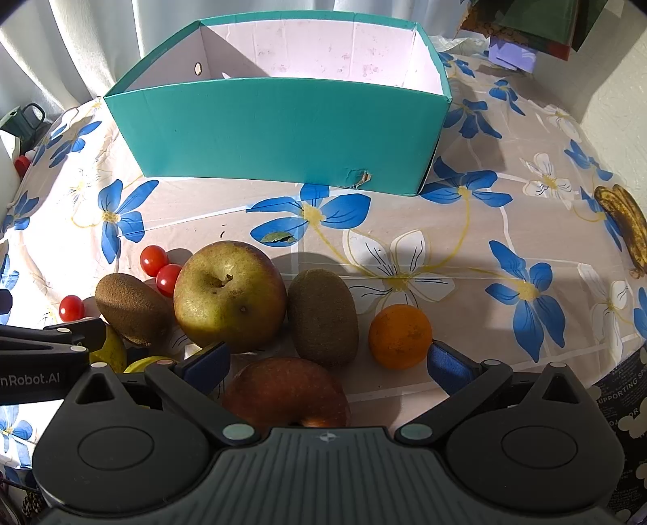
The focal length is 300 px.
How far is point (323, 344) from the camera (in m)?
0.176
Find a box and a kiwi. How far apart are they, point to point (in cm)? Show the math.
Box: at (283, 129), depth: about 21.1 cm
Kiwi: at (324, 317), depth: about 18.1 cm
Gap across the image: about 14.0 cm
Depth gap = 21.1 - 18.1 = 3.0 cm
Straight-line distance = sqrt(gap across the image^2 + depth gap^2) = sqrt(14.0^2 + 3.0^2) = 14.3 cm
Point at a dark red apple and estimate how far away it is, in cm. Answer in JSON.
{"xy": [287, 394], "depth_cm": 14.1}
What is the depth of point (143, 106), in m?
0.191
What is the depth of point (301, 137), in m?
0.217
